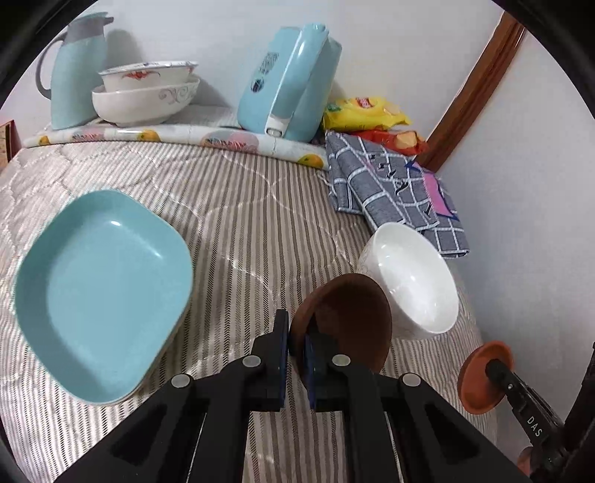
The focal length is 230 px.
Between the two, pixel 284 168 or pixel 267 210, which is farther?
pixel 284 168

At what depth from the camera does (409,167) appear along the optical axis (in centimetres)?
32.3

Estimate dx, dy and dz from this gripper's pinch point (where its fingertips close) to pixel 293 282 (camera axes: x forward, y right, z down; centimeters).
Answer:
(8.0, 0.1, -1.2)

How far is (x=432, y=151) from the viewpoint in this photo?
0.497 m

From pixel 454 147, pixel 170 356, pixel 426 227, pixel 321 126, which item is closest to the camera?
pixel 170 356

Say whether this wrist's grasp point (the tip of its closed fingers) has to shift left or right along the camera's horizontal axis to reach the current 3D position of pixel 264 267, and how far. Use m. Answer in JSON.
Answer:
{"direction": "left", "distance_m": 0.026}

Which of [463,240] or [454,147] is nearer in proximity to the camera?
[463,240]

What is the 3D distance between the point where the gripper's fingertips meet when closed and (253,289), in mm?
72

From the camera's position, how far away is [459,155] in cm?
44.2

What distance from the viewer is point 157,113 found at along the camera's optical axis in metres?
0.240

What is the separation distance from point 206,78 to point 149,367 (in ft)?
1.631

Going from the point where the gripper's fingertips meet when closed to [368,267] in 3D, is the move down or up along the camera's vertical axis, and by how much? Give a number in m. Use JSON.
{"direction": "up", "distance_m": 0.027}

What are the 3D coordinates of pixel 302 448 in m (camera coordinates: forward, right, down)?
(0.128, 0.007, 0.144)

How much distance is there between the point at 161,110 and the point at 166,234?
9.51 inches

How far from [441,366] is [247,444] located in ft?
0.760

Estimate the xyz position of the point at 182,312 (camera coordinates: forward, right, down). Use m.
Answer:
(0.123, -0.067, 0.033)

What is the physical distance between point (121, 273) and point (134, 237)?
0.103ft

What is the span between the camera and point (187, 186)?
0.232 m

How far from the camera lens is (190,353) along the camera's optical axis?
0.145m

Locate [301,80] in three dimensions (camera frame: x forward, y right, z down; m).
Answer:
(0.213, 0.009, -0.215)

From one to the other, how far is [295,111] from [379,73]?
0.907ft

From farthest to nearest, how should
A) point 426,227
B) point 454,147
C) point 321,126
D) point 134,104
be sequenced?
1. point 454,147
2. point 321,126
3. point 426,227
4. point 134,104

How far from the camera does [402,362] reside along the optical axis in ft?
0.653

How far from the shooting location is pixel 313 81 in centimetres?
26.2

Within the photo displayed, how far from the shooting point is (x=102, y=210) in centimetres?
14.1

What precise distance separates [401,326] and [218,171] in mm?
264

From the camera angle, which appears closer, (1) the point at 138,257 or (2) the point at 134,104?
(1) the point at 138,257
